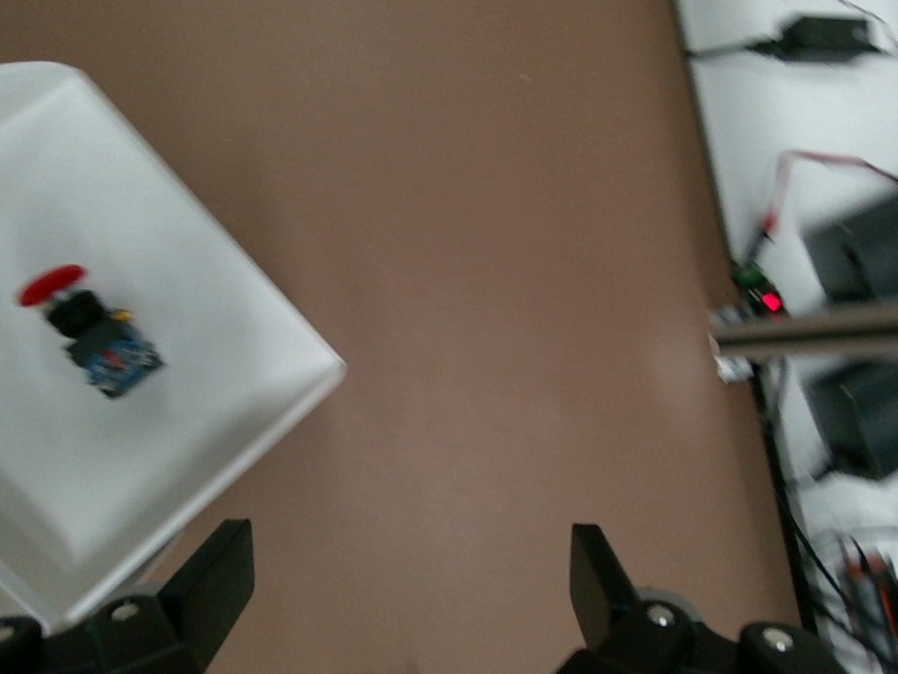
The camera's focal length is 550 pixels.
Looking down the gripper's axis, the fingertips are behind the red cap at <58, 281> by 0.21 m.
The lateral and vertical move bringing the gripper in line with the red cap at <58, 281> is 0.25 m left and 0.07 m up.
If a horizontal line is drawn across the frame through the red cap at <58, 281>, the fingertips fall below it.
